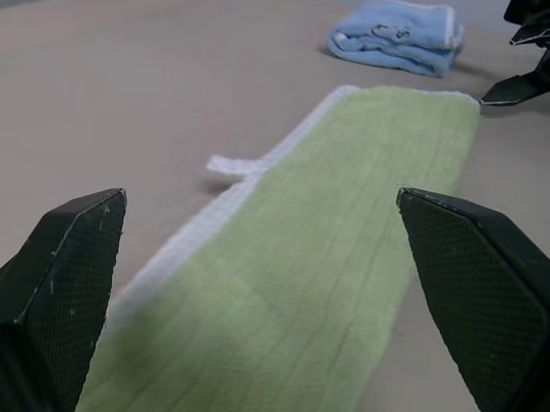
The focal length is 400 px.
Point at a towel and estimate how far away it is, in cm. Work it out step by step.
Position in the image: (418, 39)
Endpoints: (333, 29), (462, 43)
Apparent size = sqrt((462 - 333)**2 + (43 - 29)**2) = 130 px
Physical size ~ 15.1 cm
Depth = focal length * physical size / apparent size = 400 * 15.1 / 130 = 46.5 cm
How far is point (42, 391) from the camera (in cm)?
6.2
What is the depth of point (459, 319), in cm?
7.7
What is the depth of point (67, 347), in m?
0.07
